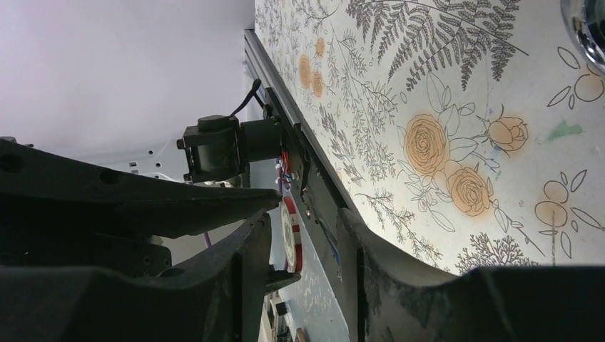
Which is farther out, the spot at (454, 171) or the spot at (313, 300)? The spot at (313, 300) is further away.
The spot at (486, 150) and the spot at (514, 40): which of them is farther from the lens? The spot at (486, 150) is the more distant one.
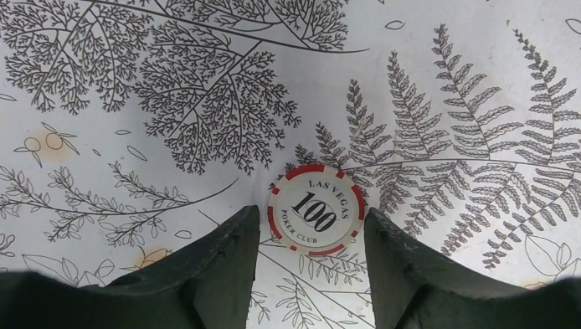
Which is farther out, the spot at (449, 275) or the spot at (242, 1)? The spot at (242, 1) is further away.
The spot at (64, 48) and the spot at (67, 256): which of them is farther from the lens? The spot at (67, 256) is the more distant one.
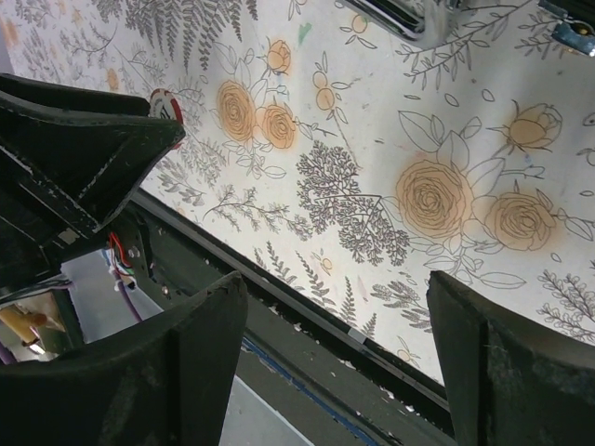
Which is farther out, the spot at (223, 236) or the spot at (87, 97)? The spot at (223, 236) is further away.
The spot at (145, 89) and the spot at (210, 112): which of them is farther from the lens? The spot at (145, 89) is the more distant one.
